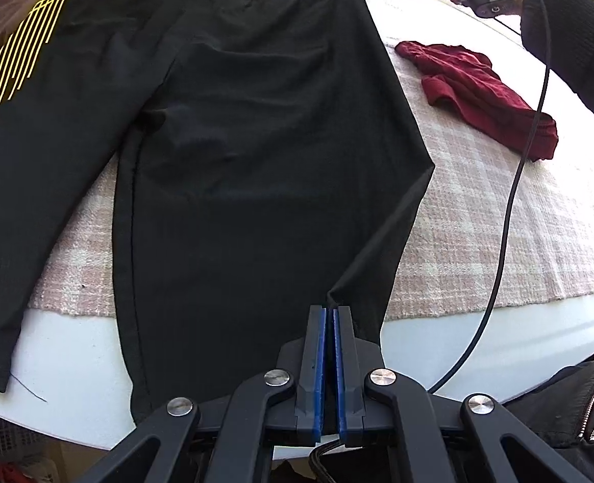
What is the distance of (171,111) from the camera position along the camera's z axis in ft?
0.654

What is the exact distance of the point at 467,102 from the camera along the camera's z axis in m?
0.291

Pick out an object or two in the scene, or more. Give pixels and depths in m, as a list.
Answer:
- red garment [478,95]: 0.286 m
- bench [79,345]: 0.139 m
- checked cloth [518,218]: 0.258 m
- black shorts [259,152]: 0.207 m

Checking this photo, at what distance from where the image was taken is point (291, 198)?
0.657 ft

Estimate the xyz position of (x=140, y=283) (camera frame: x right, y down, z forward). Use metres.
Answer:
(-0.088, 0.023, 0.161)

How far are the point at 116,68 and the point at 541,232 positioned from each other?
1.406 ft

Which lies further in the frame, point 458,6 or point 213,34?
point 458,6

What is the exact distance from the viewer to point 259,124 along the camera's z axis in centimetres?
21.4

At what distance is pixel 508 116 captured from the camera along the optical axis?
0.934ft

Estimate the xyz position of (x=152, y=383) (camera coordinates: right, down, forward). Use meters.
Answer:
(-0.077, 0.073, 0.141)

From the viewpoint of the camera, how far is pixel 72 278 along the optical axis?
0.496 ft

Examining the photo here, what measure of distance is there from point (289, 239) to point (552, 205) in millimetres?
332

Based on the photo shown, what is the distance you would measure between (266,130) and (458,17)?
1.938ft

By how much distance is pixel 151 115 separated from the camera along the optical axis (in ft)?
0.643

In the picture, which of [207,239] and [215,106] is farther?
[215,106]

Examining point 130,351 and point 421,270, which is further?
point 421,270

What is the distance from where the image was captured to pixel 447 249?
220 mm

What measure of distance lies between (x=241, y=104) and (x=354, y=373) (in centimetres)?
20.3
